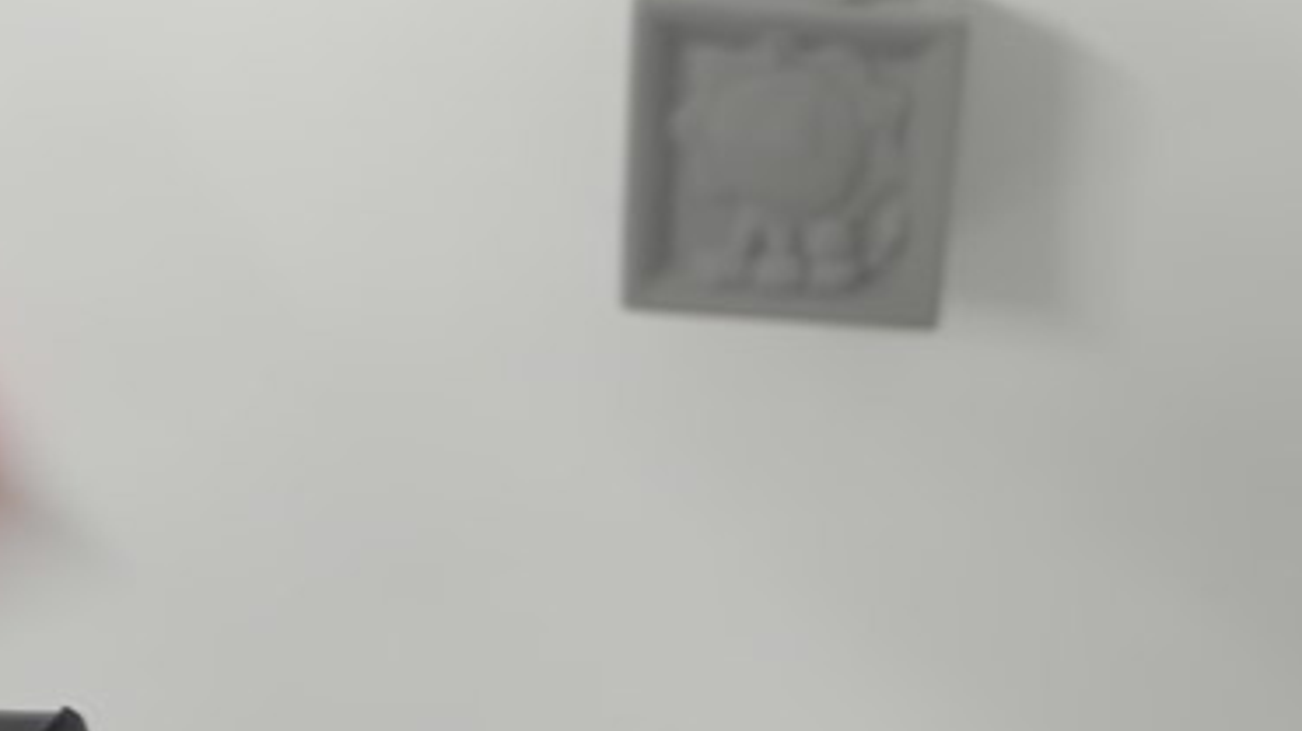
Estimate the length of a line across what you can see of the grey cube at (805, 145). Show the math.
True size: about 5.3 cm
Endpoints: (631, 132), (952, 156)
Size in pixels = sqrt((952 - 631)^2 + (156 - 132)^2) = 322 px
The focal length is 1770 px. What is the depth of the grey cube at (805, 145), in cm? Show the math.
Depth = focal length * true size / size in pixels = 1770 * 5.3 / 322 = 29.1 cm
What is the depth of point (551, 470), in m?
0.36
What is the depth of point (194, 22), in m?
0.34
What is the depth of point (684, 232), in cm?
29.5
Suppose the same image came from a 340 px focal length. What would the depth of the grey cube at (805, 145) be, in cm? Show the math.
Depth = focal length * true size / size in pixels = 340 * 5.3 / 322 = 5.6 cm
